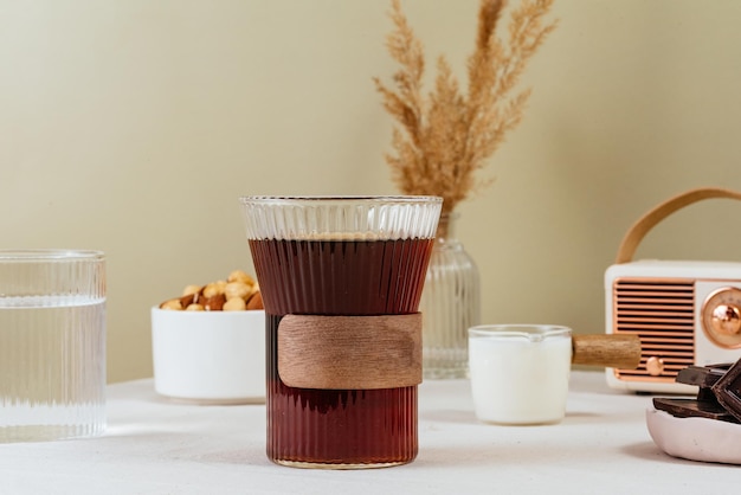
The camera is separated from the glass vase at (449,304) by 99.1cm.
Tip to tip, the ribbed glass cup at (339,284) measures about 11.3cm.
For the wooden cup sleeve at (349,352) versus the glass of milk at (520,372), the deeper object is the glass of milk.
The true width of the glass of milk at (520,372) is 5.1cm.
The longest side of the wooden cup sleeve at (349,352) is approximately 5.9cm.
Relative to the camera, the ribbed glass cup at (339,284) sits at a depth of 69.4cm.
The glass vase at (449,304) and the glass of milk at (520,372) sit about 18.6cm from each other.
